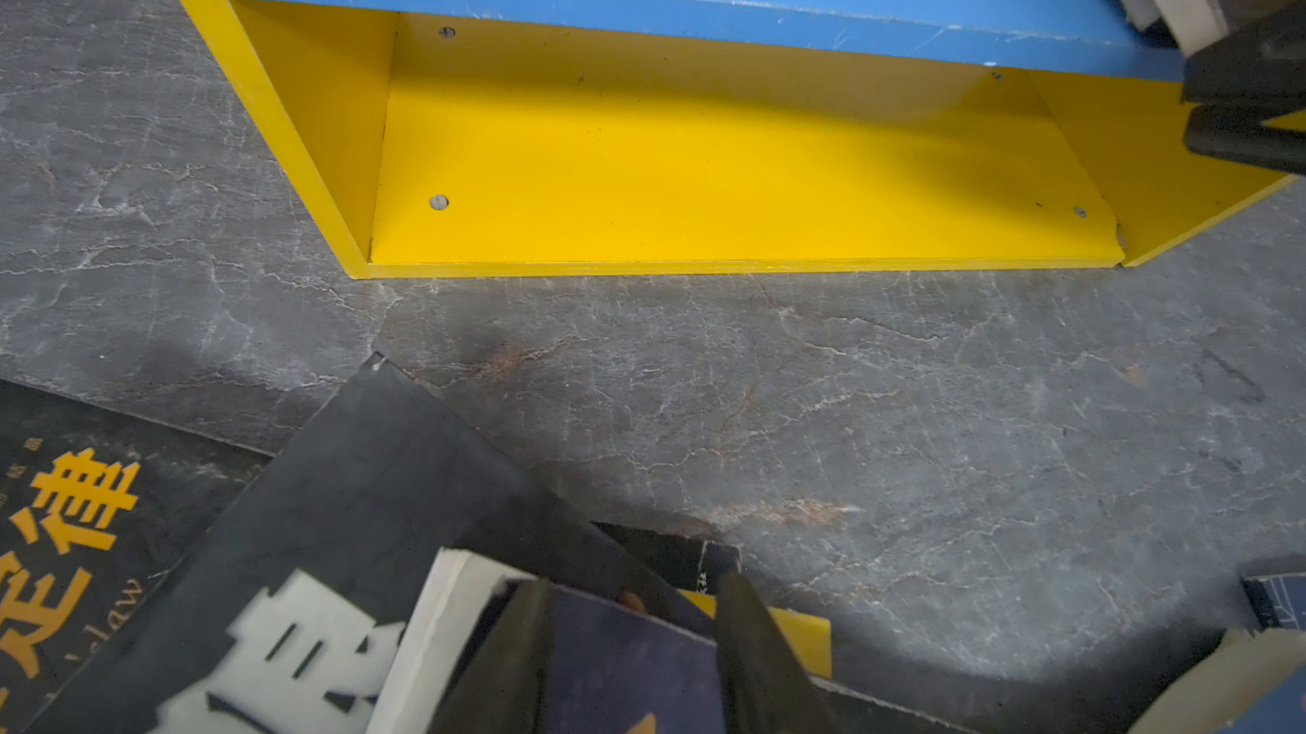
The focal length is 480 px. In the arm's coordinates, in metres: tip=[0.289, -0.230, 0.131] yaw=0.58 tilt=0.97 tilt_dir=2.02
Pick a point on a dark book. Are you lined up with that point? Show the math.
Dark book: pixel (74, 493)
Where the gripper would land if lowered vertically: (602, 610)
Offset right in the picture ≈ -0.162 m
Offset up in the picture ≈ 0.032 m
Picture right, in the arm's axes = (cos(yaw), sin(yaw)) = (cos(0.58), sin(0.58)) = (0.836, 0.548)
Picture up, in the arm's axes = (-sin(yaw), cos(yaw)) = (-0.548, 0.836)
Move = offset right × picture right + offset up × picture up = -0.162 × (0.836, 0.548) + 0.032 × (-0.548, 0.836) = (-0.153, -0.062) m
New position = tip + move = (0.289, -0.230) + (-0.153, -0.062) = (0.136, -0.292) m
Length of the move = √((-0.153)² + (-0.062)²) = 0.165 m
Lined up (within 0.02 m)? 0.165 ≥ 0.02, so no
